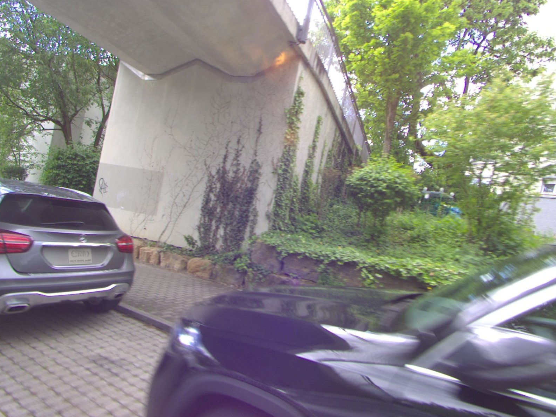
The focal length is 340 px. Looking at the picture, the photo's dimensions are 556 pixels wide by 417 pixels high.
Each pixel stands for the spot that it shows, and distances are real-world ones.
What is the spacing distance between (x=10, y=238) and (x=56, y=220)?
0.59m

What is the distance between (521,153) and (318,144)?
502cm

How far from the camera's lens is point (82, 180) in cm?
1130

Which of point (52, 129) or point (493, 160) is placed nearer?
point (493, 160)

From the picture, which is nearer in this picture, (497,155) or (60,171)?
(497,155)

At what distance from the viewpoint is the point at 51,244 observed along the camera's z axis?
10.7ft

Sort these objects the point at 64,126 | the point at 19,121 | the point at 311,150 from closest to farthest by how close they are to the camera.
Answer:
the point at 311,150 < the point at 19,121 < the point at 64,126

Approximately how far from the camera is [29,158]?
18075 mm

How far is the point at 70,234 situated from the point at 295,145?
5677 millimetres

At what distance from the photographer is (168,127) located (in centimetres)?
914

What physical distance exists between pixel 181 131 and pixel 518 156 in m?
7.38

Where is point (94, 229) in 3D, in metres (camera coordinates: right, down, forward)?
(-1.97, 0.21, 3.70)

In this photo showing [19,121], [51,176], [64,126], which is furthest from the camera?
[64,126]

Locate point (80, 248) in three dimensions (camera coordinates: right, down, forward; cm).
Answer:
(-201, 39, 351)

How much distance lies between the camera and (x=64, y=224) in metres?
3.70

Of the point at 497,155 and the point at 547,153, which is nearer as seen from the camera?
the point at 547,153

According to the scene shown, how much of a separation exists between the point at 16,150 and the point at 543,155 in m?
18.7

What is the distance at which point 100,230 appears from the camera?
12.5 ft

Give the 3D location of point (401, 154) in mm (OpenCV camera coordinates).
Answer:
(5084, -2113, 14200)

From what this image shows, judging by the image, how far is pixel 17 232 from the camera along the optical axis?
3.18 meters

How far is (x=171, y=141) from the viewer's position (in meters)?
9.06

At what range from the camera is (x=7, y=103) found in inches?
505

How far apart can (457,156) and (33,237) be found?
266 inches
